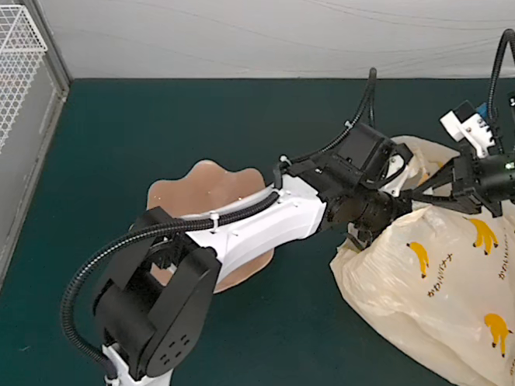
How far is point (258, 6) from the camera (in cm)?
112.5
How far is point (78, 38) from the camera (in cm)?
118.2
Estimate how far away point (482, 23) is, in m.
1.16
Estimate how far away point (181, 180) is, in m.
1.01
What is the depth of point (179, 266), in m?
0.54
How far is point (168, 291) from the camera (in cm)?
53.2
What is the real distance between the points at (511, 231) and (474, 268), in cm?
11.9
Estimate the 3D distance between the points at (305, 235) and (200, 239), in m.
0.15
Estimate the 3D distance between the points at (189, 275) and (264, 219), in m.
0.11
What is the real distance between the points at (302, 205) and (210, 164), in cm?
43.3
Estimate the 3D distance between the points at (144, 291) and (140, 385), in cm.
9.2
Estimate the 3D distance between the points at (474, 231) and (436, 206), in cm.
10.2
